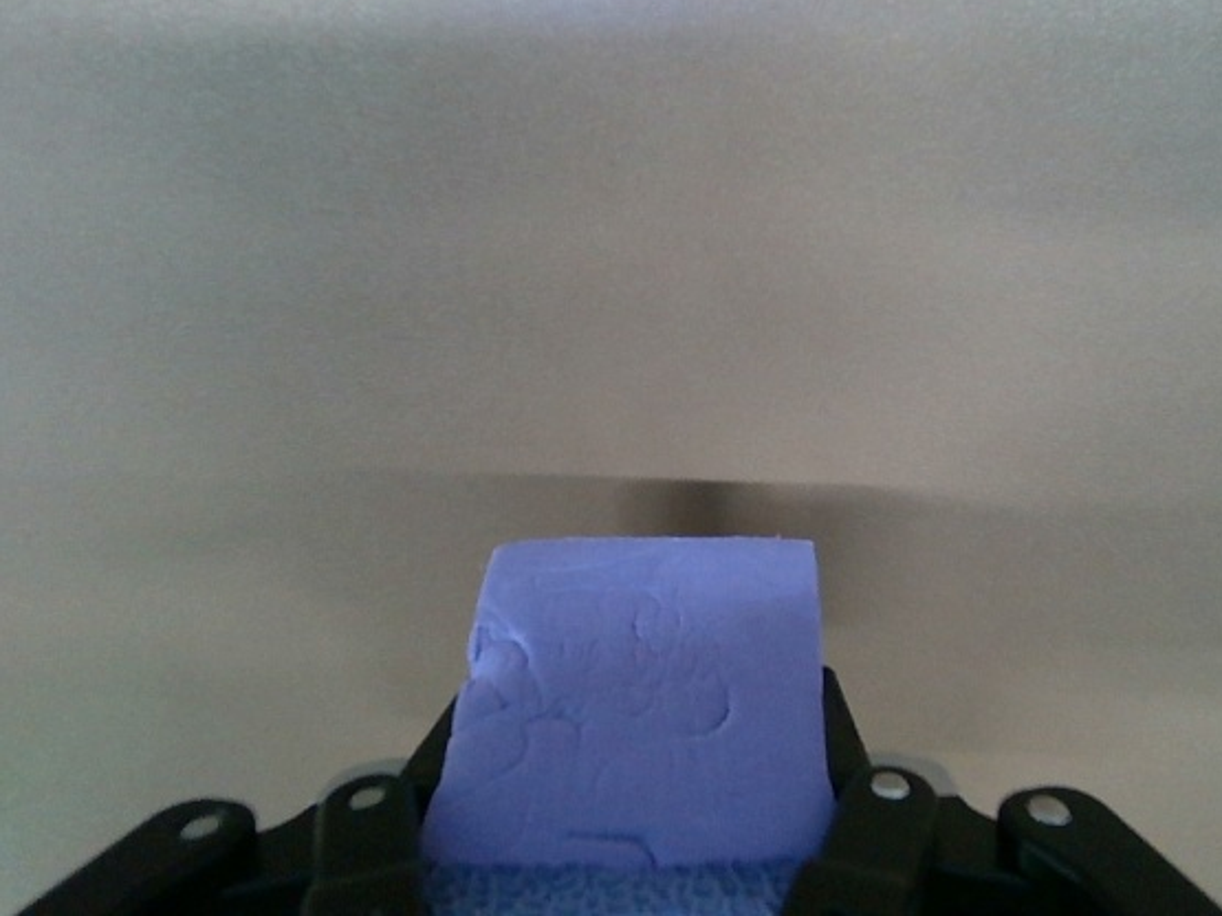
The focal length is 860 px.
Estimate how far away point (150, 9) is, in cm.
15.5
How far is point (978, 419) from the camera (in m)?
0.17
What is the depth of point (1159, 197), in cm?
15.1
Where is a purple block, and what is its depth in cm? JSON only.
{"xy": [639, 712], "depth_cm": 12.3}
